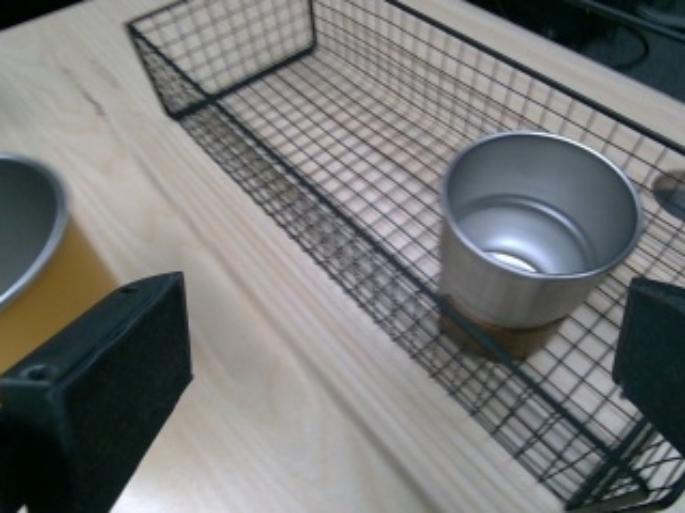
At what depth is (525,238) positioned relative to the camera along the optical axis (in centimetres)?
22.8

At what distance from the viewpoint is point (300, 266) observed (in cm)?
27.6

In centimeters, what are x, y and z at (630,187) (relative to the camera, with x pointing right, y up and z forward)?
(11.5, 2.8, 18.1)

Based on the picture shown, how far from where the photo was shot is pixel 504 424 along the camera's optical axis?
20.9 centimetres

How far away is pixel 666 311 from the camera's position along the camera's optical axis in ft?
0.244

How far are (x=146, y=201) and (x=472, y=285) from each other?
0.753 ft

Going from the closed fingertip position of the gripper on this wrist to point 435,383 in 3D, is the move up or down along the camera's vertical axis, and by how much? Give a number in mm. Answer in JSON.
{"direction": "down", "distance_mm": 57}

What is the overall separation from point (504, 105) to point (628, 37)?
1.571m

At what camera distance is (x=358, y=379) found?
234 millimetres

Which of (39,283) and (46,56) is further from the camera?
(46,56)

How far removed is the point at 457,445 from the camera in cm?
21.2

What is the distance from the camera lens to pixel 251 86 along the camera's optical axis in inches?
15.08

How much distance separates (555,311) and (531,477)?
78mm

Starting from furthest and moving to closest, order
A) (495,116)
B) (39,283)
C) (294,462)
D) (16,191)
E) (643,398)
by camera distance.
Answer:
(495,116), (294,462), (16,191), (39,283), (643,398)

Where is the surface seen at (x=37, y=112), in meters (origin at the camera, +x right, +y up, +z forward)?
(-0.248, 0.118, 0.383)

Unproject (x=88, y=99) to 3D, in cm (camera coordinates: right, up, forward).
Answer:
(-21.0, 13.0, 38.9)

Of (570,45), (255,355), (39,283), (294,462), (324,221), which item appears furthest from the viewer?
(570,45)

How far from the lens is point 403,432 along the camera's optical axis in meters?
0.217

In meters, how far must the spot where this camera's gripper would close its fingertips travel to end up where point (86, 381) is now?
0.069

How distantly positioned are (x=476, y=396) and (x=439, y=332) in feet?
0.121

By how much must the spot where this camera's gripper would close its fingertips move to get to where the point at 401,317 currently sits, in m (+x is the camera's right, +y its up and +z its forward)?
(0.020, -0.027, 0.140)

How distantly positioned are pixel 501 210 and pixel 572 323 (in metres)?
0.073

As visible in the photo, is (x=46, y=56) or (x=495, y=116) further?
(x=46, y=56)

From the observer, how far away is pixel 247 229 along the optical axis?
296 millimetres

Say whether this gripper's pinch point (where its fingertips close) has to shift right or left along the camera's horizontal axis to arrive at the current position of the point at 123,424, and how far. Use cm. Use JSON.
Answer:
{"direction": "left", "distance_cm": 4.4}

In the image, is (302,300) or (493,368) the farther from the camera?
(302,300)

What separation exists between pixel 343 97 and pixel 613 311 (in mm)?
245
